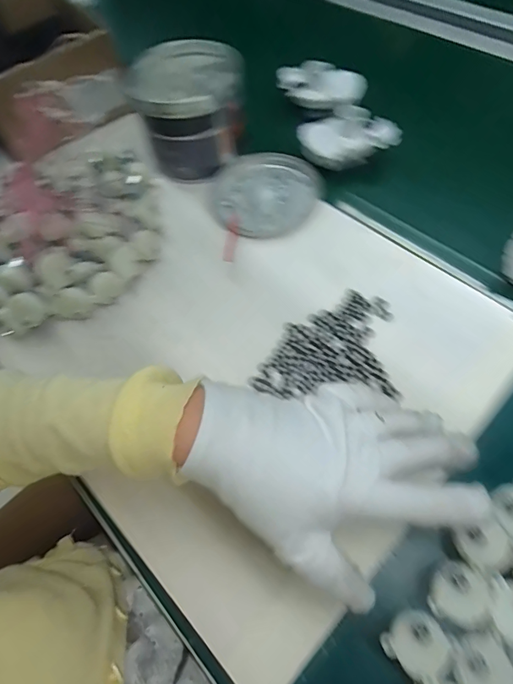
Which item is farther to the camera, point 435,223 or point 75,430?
point 435,223

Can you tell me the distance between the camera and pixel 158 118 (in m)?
0.415

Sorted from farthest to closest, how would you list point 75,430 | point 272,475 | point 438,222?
point 438,222
point 75,430
point 272,475

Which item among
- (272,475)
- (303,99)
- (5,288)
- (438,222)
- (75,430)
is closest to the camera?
(272,475)

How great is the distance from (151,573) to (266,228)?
1.159ft

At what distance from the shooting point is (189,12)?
864mm

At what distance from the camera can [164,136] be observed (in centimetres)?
44.3

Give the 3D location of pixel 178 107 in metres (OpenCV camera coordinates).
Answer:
(-0.084, -0.250, 0.412)

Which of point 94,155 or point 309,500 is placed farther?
point 94,155

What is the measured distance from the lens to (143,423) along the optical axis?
214mm

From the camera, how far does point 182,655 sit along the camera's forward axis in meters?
0.309

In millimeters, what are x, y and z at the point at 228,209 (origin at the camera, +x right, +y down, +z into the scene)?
(-34, -158, 459)

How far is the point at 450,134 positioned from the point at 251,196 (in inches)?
22.58

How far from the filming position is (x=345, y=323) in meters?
0.378

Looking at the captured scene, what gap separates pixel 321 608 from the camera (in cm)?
27.4

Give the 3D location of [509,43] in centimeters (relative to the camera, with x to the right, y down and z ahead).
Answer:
(44.8, -52.9, 68.4)

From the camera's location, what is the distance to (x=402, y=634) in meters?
0.241

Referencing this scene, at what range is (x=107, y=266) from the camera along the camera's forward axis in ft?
1.341

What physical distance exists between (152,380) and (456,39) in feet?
2.723

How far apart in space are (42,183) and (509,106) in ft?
2.782

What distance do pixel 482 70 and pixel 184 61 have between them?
0.582 meters

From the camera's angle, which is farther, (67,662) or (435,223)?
(435,223)

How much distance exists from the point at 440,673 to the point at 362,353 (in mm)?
229
